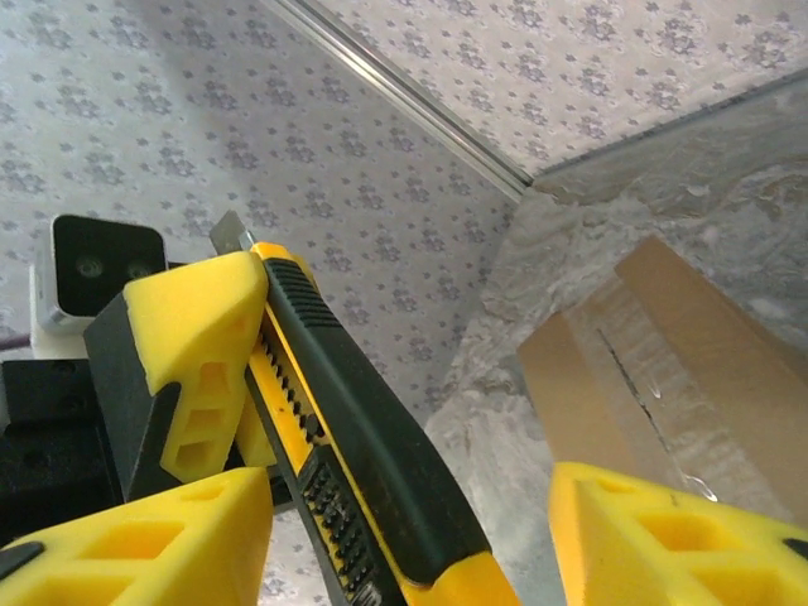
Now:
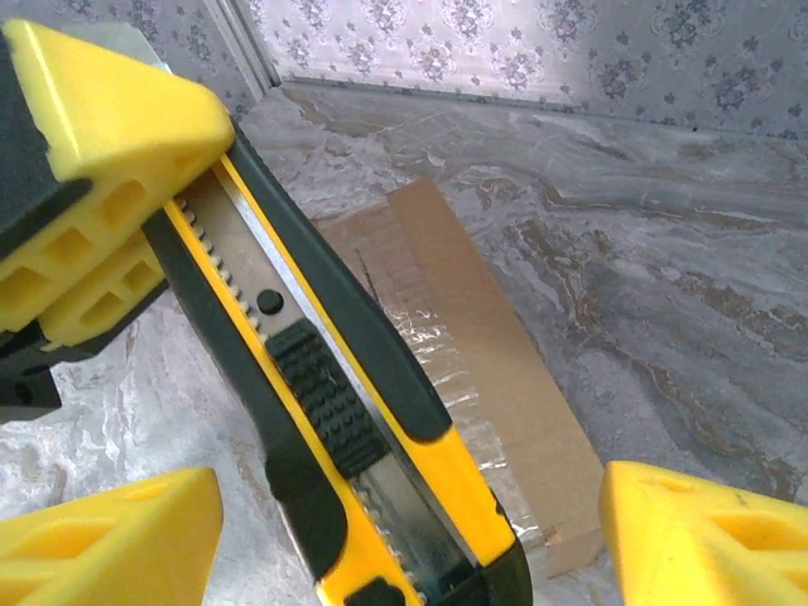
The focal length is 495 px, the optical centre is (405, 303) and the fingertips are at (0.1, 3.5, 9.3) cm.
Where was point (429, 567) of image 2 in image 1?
out of view
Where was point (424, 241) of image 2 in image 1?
[660, 302]
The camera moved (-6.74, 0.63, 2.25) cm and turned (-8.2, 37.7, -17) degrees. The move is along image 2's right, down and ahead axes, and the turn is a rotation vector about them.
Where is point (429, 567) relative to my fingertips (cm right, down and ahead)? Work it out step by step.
Same point in image 1: out of view, so can't triangulate
Estimated depth ≈ 8.5 cm
Right of the camera = (x − centre x) × depth ÷ focal length = (429 − 405) × 8.5 ÷ 495 = 0.4 cm
Down from the camera = (y − centre y) × depth ÷ focal length = (567 − 303) × 8.5 ÷ 495 = 4.5 cm
From the fingertips = (right, down, depth) − fingertips = (0.4, 4.5, 8.5) − (0.1, 3.5, 9.3) = (0.3, 1.0, -0.8) cm
Is that point where the fingertips would close? yes
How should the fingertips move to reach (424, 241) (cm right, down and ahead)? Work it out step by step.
Same point in image 1: (660, 302)
Lens distortion: small
Without the rotation = (660, 302) rotated by (8.2, -37.7, 17) degrees = (319, 254)
Disparity in x = 319 − 424 = -105 px
Pixels from centre = 319 − 405 = -86 px
Depth = (focal length × move right − pixels from centre × move ahead) ÷ disparity = (495 × (-6.74) − (-86) × 2.25) ÷ (-105) = (-3336.3 − (-193.5)) ÷ (-105) = -3142.8 ÷ (-105) = 29.9 cm
Right of the camera = (x − centre x) × depth ÷ focal length = (424 − 405) × 29.9 ÷ 495 = 1.1 cm
Down from the camera = (y − centre y) × depth ÷ focal length = (241 − 303) × 29.9 ÷ 495 = -3.7 cm
From the fingertips = (right, down, depth) − fingertips = (1.1, -3.7, 29.9) − (0.1, 3.5, 9.3) = (1.0, -7.2, 20.6) cm
Is that point where the fingertips would close? no
